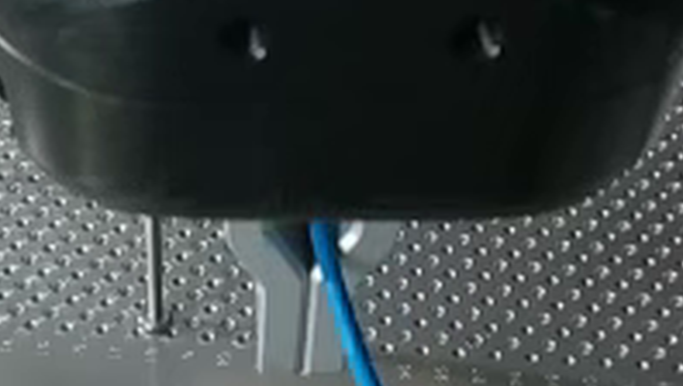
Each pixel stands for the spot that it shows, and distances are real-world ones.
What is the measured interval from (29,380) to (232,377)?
110 millimetres

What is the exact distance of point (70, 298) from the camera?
0.589 m

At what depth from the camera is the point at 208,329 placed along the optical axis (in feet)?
1.920

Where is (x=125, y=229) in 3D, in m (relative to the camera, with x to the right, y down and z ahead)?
(-0.132, 0.022, 0.637)

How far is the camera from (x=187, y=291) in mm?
604

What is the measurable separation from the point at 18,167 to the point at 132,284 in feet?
0.416

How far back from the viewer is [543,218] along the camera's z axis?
684 mm

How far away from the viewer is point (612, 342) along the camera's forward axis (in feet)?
2.008

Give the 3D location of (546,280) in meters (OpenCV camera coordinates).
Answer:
(0.122, 0.053, 0.641)

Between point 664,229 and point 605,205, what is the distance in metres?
0.038

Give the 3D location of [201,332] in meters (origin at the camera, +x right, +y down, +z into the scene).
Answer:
(-0.078, 0.079, 0.583)

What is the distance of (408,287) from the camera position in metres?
0.626

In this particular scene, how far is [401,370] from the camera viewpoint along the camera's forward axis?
578 millimetres

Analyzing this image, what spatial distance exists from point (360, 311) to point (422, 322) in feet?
0.118

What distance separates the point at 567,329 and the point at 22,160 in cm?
35.4

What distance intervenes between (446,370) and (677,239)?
191mm

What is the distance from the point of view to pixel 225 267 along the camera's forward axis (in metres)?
0.623

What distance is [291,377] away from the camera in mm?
565
